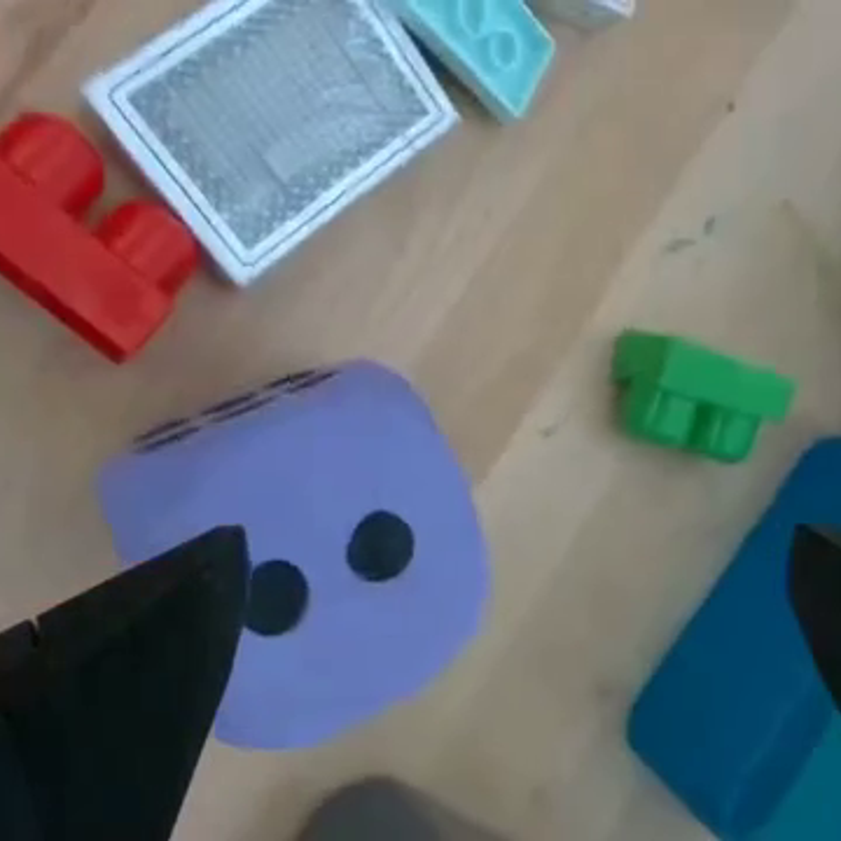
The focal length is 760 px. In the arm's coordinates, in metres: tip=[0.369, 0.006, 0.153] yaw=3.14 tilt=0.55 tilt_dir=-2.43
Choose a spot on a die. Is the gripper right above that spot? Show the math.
Die: at (297, 554)
Where the gripper would land: (357, 500)
Gap right in the image ≈ -0.014 m
Gap up in the image ≈ -0.012 m
Image right, in the arm's axes = (cos(yaw), sin(yaw)) = (cos(3.14), sin(3.14)) = (-1.000, 0.002)
Image up, in the arm's axes = (-sin(yaw), cos(yaw)) = (-0.002, -1.000)
Move = gap right × image right + gap up × image up = -0.014 × (-1.000, 0.002) + (-0.012) × (-0.002, -1.000) = (0.014, 0.012) m
Goal = tip + move = (0.369, 0.006) + (0.014, 0.012) = (0.383, 0.018) m
Length of the move = √(0.014² + 0.012²) = 0.018 m
Lined up (within 0.02 m)? 0.018 < 0.02, so yes
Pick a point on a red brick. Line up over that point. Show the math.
Red brick: at (64, 220)
Where the gripper would land: (357, 500)
Gap right in the image ≈ -0.063 m
Gap up in the image ≈ 0.068 m
Image right, in the arm's axes = (cos(yaw), sin(yaw)) = (cos(3.14), sin(3.14)) = (-1.000, 0.002)
Image up, in the arm's axes = (-sin(yaw), cos(yaw)) = (-0.002, -1.000)
Move = gap right × image right + gap up × image up = -0.063 × (-1.000, 0.002) + 0.068 × (-0.002, -1.000) = (0.063, -0.068) m
Goal = tip + move = (0.369, 0.006) + (0.063, -0.068) = (0.432, -0.062) m
Length of the move = √(0.063² + (-0.068)²) = 0.093 m
Already lined up (within 0.02 m)? 0.093 ≥ 0.02, so no
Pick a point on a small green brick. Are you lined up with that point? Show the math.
Small green brick: at (699, 391)
Where the gripper would land: (357, 500)
Gap right in the image ≈ 0.145 m
Gap up in the image ≈ 0.029 m
Image right, in the arm's axes = (cos(yaw), sin(yaw)) = (cos(3.14), sin(3.14)) = (-1.000, 0.002)
Image up, in the arm's axes = (-sin(yaw), cos(yaw)) = (-0.002, -1.000)
Move = gap right × image right + gap up × image up = 0.145 × (-1.000, 0.002) + 0.029 × (-0.002, -1.000) = (-0.145, -0.029) m
Goal = tip + move = (0.369, 0.006) + (-0.145, -0.029) = (0.224, -0.023) m
Length of the move = √((-0.145)² + (-0.029)²) = 0.148 m
Lined up (within 0.02 m)? 0.148 ≥ 0.02, so no
